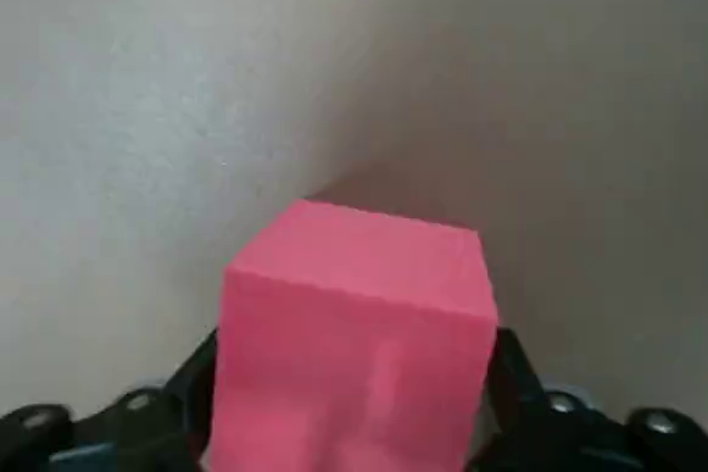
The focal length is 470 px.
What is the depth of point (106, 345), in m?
0.174
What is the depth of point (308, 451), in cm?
11.4
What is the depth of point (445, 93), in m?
0.142
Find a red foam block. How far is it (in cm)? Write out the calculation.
Pixel: (358, 322)
Endpoints: (218, 333), (490, 352)
Size in the image = √((490 − 218)² + (352 − 333)²) = 273 px
True size ≈ 6.3 cm
Depth = focal length × true size / size in the image = 470 × 6.3 / 273 = 10.8 cm
